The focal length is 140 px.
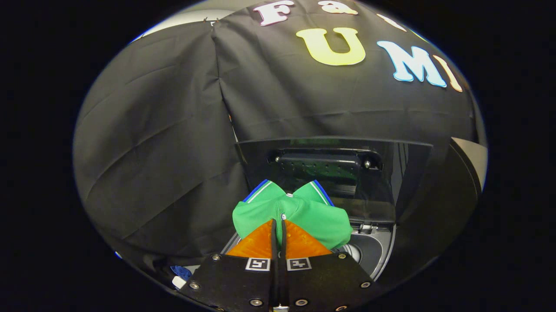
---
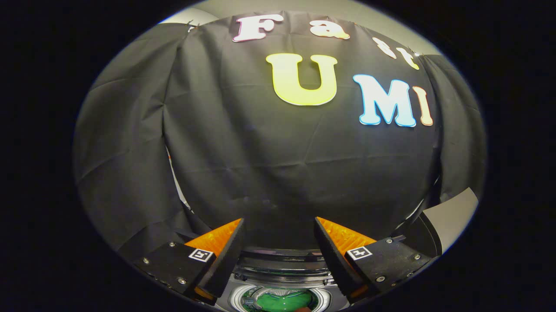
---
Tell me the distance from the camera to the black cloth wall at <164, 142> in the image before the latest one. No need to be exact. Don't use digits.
four hundred seventy-three millimetres

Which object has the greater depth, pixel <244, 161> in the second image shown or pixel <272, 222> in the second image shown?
pixel <272, 222> in the second image shown

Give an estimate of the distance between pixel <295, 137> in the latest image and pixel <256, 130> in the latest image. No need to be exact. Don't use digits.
one hundred sixty-five millimetres

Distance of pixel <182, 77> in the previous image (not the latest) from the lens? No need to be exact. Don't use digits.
four hundred forty-nine millimetres

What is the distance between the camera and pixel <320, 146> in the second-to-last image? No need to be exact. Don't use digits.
two hundred eleven millimetres

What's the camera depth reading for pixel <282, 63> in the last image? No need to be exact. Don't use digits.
four hundred eighty-one millimetres

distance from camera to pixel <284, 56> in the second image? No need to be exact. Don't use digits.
four hundred seventy millimetres

